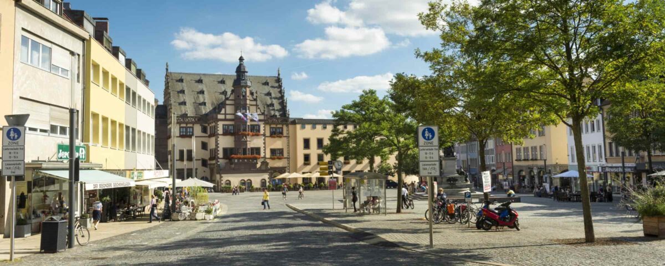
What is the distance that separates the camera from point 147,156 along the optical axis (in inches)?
1737

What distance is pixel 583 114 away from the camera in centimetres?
1582

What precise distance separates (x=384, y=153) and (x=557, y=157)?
41011 mm

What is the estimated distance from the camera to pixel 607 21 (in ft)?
47.8

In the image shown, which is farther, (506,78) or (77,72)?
(77,72)

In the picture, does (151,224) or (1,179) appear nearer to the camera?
(1,179)

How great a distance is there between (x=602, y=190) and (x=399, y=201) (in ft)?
63.1

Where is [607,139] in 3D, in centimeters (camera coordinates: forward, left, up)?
(5281, -2754, -69)

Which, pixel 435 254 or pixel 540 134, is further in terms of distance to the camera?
pixel 540 134

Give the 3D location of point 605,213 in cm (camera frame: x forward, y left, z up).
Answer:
(2748, -1422, -417)

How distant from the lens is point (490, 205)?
114ft

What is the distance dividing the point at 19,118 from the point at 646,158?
47.3 meters

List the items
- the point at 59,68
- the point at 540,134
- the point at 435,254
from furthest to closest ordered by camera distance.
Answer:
the point at 540,134 → the point at 59,68 → the point at 435,254

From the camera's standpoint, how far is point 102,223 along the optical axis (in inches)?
1138

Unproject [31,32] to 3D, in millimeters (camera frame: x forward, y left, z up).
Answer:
(23031, 13123, 4390)

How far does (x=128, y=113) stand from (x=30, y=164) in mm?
15816

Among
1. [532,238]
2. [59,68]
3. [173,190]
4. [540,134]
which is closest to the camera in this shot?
[532,238]

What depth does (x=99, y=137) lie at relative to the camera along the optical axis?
96.9 feet

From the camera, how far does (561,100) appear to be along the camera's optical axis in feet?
52.7

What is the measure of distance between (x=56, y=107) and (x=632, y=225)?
2529 centimetres

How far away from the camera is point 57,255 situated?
15852 mm

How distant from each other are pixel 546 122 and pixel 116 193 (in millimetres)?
28433

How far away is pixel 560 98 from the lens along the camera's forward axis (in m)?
16.2
